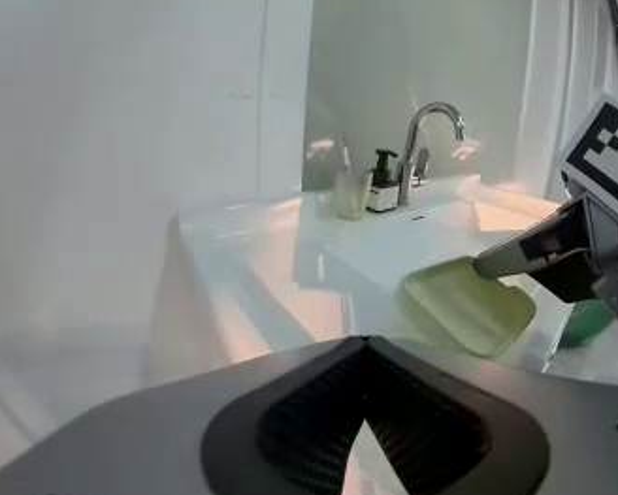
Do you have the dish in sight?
yes
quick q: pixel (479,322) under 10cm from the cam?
no
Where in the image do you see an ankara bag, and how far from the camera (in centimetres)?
not found
